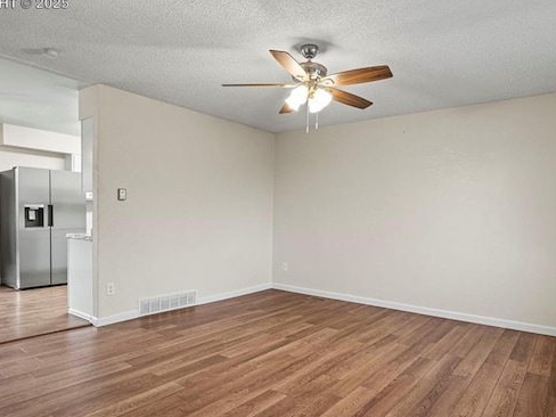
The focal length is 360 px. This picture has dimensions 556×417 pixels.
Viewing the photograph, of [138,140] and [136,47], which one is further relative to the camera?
[138,140]

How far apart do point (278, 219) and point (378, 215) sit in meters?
1.78

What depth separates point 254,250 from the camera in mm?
5801

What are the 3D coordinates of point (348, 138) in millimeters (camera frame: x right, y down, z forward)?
(1032, -1024, 5258)

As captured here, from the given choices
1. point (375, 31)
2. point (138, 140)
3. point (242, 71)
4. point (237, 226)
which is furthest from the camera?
point (237, 226)

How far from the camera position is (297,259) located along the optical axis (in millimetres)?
5800

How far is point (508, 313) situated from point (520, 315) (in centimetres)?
11

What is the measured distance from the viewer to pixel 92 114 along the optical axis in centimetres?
402

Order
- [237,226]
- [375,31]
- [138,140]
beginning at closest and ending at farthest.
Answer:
[375,31] → [138,140] → [237,226]

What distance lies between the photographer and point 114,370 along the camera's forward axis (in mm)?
2853

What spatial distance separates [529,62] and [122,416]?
13.2 feet

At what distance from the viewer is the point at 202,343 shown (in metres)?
3.45

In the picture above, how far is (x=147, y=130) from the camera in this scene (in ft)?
14.4

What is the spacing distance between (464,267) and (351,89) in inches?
97.9

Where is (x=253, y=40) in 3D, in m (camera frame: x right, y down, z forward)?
(-0.18, -1.29, 2.80)

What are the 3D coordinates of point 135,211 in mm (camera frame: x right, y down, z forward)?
(-1658, 35, 4287)

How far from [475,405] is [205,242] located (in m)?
3.69

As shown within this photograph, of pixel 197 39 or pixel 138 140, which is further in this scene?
pixel 138 140

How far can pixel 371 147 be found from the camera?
5.03 meters

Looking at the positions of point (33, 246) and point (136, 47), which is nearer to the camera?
point (136, 47)

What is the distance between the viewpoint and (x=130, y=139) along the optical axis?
4.24 m

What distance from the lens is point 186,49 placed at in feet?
9.90

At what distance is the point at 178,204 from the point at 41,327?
196 centimetres
